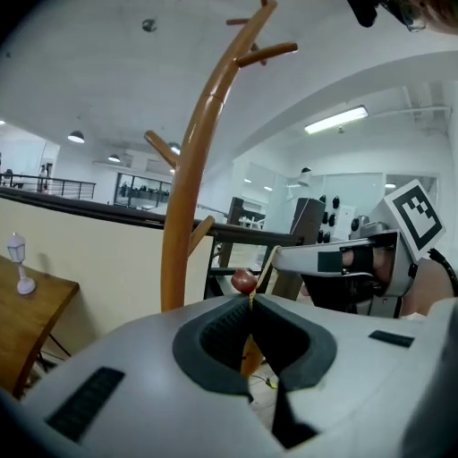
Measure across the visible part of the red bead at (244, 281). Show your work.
Real size ≈ 2.1 cm
Edges: (231, 277), (256, 285)
Apparent size = √((256 - 231)² + (285 - 277)²) = 26 px
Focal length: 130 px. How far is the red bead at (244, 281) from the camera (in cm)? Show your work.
Distance = focal length × real size / apparent size = 130 × 2.1 / 26 = 10.5 cm
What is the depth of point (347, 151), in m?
2.239
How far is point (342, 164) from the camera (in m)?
2.377
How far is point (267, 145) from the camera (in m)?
3.262
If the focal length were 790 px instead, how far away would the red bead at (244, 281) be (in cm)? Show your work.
Distance = focal length × real size / apparent size = 790 × 2.1 / 26 = 63.8 cm
